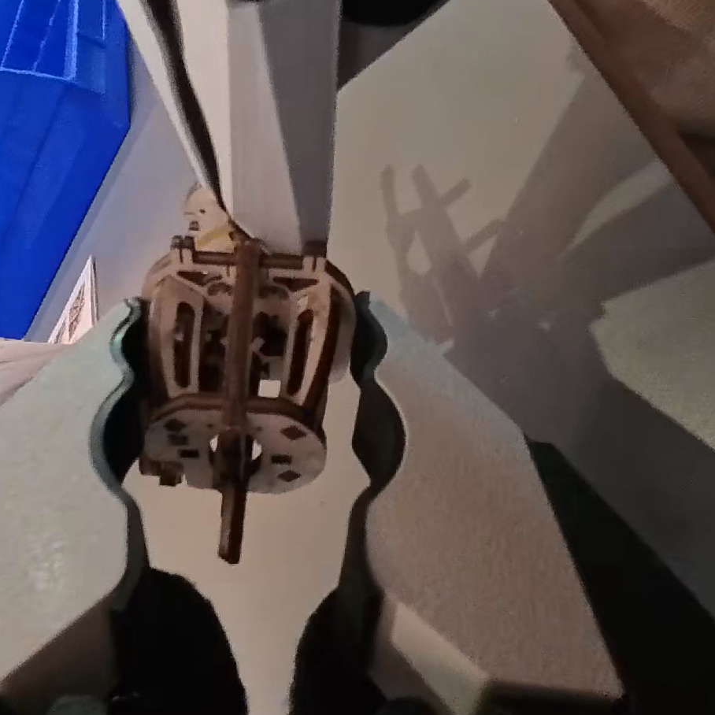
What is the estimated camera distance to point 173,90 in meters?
0.11

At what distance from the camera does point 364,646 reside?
2.91 inches

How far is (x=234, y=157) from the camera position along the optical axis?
0.340 ft

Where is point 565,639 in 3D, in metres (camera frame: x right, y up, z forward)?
(0.021, -0.030, 0.071)

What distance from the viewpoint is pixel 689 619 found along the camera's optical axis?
75 mm

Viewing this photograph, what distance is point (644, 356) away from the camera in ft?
0.41

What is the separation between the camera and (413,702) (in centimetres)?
6.1

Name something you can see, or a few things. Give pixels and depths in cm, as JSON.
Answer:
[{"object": "blue bin", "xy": [27, 180], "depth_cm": 43.8}, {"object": "model", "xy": [240, 376], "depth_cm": 10.7}]

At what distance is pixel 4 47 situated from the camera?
1.785 ft

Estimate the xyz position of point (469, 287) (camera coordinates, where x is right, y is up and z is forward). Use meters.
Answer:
(0.024, 0.017, 0.161)

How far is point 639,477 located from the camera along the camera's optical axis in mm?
121
